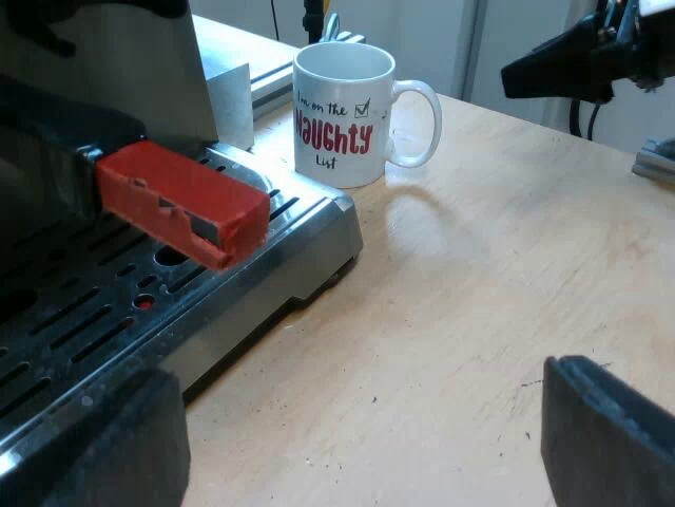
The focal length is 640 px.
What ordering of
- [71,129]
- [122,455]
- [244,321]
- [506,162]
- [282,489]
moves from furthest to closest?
[506,162], [244,321], [282,489], [71,129], [122,455]

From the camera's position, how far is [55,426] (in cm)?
27.9

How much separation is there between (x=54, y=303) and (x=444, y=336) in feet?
0.746

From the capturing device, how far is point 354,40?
2.400ft

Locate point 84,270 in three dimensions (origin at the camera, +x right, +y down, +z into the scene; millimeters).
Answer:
(-145, 1, 357)

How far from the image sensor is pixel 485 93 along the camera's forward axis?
1240 mm

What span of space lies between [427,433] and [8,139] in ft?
0.815

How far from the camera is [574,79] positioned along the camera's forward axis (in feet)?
1.447

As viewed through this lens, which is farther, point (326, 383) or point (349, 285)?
point (349, 285)

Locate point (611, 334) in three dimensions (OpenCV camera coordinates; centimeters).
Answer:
(17.2, 4.2, 41.7)

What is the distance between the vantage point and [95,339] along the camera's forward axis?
31.4 cm

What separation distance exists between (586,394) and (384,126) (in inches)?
17.45

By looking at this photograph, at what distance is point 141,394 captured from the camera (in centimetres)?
10.4

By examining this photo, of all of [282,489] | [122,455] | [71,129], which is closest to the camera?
[122,455]

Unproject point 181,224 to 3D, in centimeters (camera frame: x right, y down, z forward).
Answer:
(-4.2, -1.2, 16.5)

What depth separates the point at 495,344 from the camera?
40.4 centimetres

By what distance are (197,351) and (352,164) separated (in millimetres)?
243

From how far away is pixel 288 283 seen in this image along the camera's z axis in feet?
1.276

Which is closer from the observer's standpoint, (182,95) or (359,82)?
(182,95)

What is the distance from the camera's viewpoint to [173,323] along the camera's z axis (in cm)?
32.7

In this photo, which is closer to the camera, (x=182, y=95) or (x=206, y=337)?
(x=206, y=337)

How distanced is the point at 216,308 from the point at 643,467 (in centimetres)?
28.5

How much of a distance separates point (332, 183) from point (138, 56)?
0.638 ft
